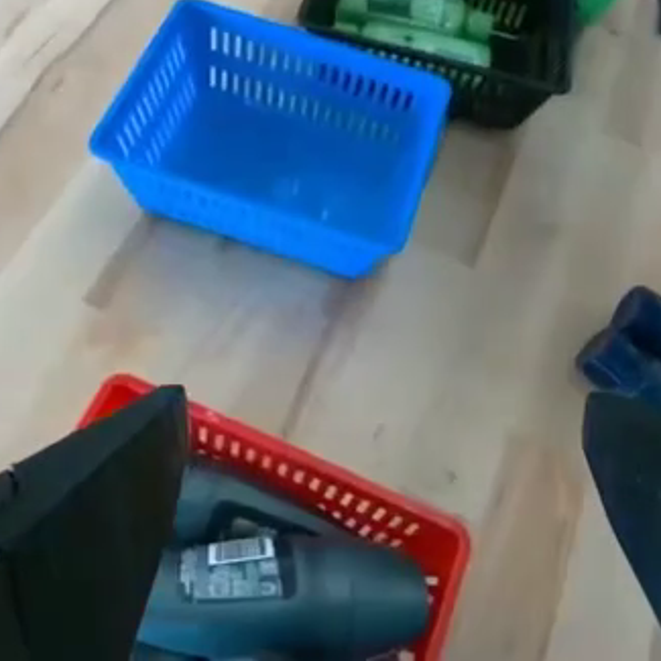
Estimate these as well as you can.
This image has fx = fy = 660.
[request] Depth of the dark basket @ x=456, y=21 from the viewer in centimetres? Digits only.
[reply] 41.5
[request] Estimate the straight-line distance from the gripper tips to the red basket @ x=373, y=519. Use centimetres. Digits only.
[reply] 16.2
[request] How far laterally do the gripper fingers have to travel to be aligned with the dark basket @ x=456, y=21 in centimetres?
[reply] right 6.9
[request] How far above or below the gripper's pointing line does the dark basket @ x=456, y=21 sit in the in-hand camera in centimetres?
[reply] up 8.0
